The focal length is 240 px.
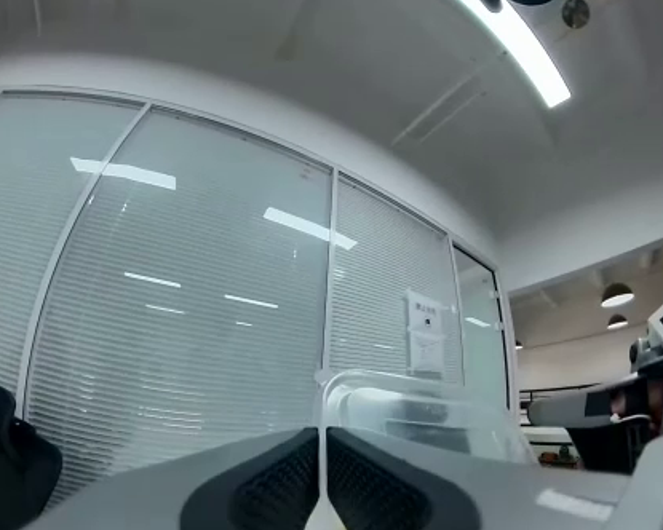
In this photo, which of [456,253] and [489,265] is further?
[489,265]

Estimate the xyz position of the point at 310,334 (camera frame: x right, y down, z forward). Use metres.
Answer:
(-0.088, 0.291, 0.976)

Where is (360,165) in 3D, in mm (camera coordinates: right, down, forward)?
(204, -719, 1711)

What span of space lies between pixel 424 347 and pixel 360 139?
5.315 feet

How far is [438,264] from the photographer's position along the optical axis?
69.36 inches

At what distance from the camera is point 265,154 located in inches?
50.19

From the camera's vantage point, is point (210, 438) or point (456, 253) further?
point (456, 253)

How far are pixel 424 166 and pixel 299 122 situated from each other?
1.383 meters

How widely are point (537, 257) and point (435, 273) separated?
160.0cm

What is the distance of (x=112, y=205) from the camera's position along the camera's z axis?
75.4cm

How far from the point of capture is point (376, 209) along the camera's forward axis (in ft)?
5.213

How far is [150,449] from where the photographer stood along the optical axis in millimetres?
503

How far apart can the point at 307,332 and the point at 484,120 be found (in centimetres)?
279.9

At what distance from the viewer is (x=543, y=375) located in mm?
4036

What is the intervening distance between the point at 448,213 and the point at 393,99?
46.12 inches

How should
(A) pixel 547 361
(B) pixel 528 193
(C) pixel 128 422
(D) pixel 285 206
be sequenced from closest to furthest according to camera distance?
(C) pixel 128 422, (D) pixel 285 206, (B) pixel 528 193, (A) pixel 547 361

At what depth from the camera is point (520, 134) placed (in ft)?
7.280

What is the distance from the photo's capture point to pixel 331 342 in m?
1.013

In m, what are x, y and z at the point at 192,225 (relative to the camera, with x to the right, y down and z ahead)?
(-0.554, -0.174, 0.900)

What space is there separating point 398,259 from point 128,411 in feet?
5.018

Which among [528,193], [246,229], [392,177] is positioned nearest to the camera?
[246,229]

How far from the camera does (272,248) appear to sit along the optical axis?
1052mm

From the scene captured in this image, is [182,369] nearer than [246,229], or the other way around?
[182,369]
